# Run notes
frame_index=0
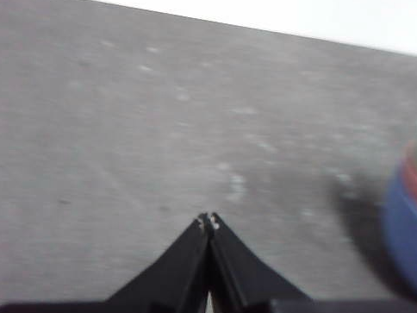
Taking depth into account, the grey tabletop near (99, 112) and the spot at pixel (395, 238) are 293 mm apart.
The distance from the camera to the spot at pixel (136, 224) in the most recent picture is 291 mm.
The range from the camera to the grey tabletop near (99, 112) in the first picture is 403 mm.
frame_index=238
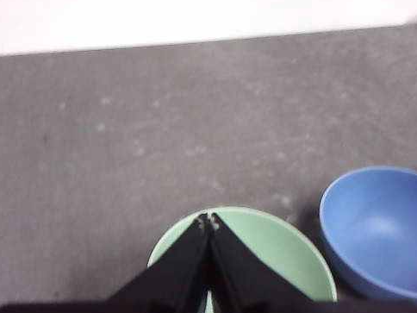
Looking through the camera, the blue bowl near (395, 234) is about 424 mm away.
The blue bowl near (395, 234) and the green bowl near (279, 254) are 149 mm apart.
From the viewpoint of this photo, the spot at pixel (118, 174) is 503 mm away.
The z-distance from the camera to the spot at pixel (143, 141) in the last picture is 560 mm.
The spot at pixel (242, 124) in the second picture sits 612 mm from the camera.
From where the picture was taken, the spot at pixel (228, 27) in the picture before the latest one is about 765 mm away.
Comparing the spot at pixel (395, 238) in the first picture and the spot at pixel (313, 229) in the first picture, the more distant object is the spot at pixel (313, 229) in the first picture.
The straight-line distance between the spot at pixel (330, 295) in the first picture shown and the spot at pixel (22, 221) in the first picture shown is 218 mm.
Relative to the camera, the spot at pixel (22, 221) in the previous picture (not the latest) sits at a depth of 268 mm.
